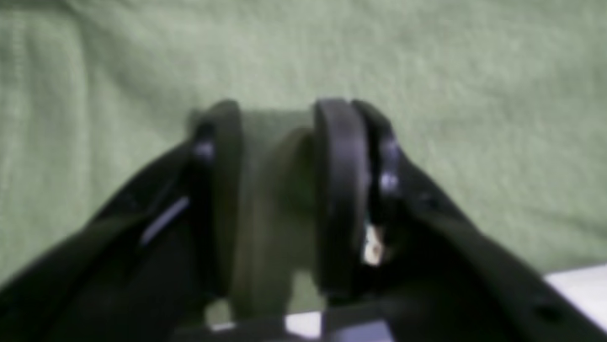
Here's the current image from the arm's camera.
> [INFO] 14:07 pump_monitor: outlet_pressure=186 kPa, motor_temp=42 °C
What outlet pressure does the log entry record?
The log entry records an outlet pressure of 186 kPa.
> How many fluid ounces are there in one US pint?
There are 16 US fluid ounces in one US pint.
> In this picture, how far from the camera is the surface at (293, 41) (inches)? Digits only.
5.6
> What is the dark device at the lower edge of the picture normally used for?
It is normally used for grasping and holding objects.
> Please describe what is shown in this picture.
The picture shows a blurry close view of two dark gripper fingers in front of a greyish-green cloth, with a pale surface visible at the bottom right.
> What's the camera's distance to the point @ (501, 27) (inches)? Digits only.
5.4
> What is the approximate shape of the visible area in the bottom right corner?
It is roughly triangular.
